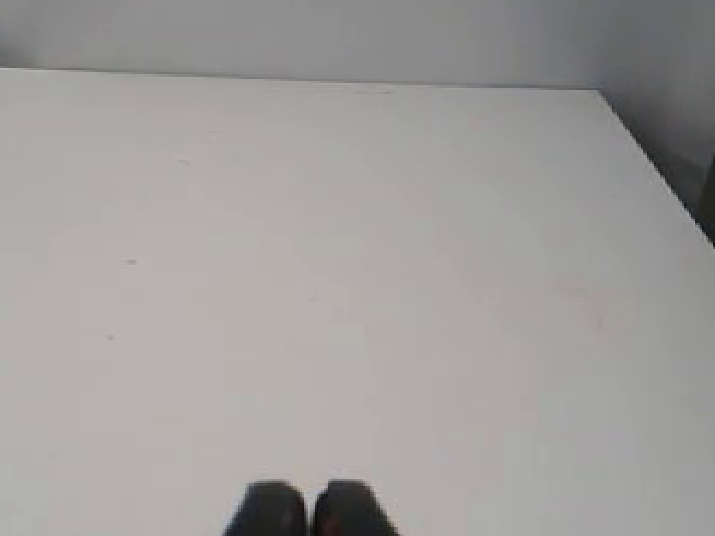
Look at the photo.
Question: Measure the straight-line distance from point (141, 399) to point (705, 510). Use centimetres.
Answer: About 21.3 centimetres.

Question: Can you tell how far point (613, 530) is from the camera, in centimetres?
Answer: It's roughly 38.2 centimetres from the lens.

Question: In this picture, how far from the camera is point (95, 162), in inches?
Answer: Around 22.8 inches.

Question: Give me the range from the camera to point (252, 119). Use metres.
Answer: Maybe 0.649 metres.

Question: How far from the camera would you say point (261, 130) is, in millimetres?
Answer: The camera is 638 millimetres from point (261, 130).

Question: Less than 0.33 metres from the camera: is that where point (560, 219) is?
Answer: No.

